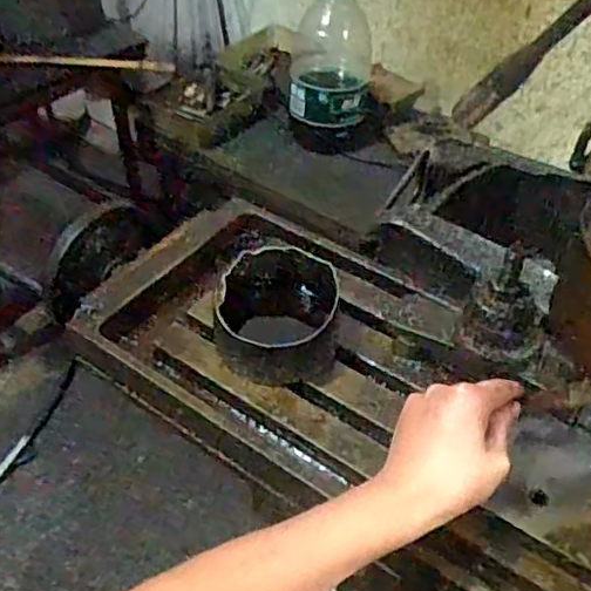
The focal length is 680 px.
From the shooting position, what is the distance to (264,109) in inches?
69.26

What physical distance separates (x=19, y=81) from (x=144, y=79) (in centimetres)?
32.2

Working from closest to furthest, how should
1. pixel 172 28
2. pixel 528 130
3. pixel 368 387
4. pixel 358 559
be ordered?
1. pixel 358 559
2. pixel 368 387
3. pixel 528 130
4. pixel 172 28

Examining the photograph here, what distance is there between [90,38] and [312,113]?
53.9 centimetres

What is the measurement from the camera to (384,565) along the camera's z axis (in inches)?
22.91

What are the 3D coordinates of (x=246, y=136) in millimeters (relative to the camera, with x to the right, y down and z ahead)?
(-121, -394, 1702)

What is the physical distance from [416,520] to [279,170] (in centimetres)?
121.8

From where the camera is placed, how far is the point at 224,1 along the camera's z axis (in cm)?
209.8

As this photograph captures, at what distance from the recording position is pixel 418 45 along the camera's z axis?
183.6 centimetres

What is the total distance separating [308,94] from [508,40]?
522 mm

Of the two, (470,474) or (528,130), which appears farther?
(528,130)

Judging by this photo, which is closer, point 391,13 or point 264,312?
point 264,312

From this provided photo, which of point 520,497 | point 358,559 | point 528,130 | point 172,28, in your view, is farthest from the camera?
point 172,28

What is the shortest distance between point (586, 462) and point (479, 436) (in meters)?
0.136

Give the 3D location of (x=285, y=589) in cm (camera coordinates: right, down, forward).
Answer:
(-0.5, 14.9, 34.3)

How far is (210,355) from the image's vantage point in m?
0.599

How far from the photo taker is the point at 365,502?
38.0 centimetres

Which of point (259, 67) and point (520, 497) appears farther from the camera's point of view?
point (259, 67)

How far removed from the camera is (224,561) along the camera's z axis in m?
0.343

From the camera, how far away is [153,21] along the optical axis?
2128 millimetres

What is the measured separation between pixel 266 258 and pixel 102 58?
1.194 metres

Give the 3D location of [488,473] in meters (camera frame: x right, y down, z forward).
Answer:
(0.113, 0.105, 0.401)

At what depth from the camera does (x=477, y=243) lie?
66.0 cm
